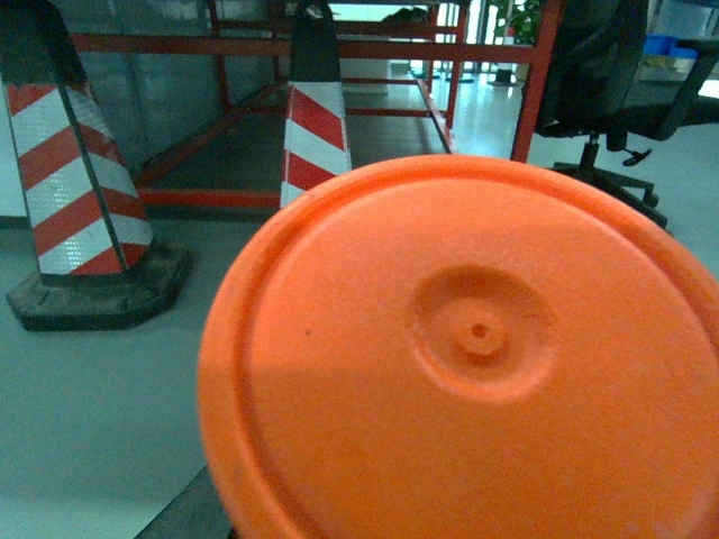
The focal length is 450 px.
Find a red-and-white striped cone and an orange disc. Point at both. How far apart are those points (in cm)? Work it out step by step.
Red-and-white striped cone: pixel (316, 129), depth ~ 96.6 cm
Orange disc: pixel (457, 347), depth ~ 7.5 cm
Offset across the image ~ 35.4 cm
Depth offset = 96.6 - 7.5 = 89.1 cm
Distance = sqrt(offset across the image**2 + depth offset**2) = sqrt(35.4**2 + 89.1**2) = 95.9 cm
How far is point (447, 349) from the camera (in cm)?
7.6
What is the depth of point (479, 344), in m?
0.07
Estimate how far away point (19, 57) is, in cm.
85.1
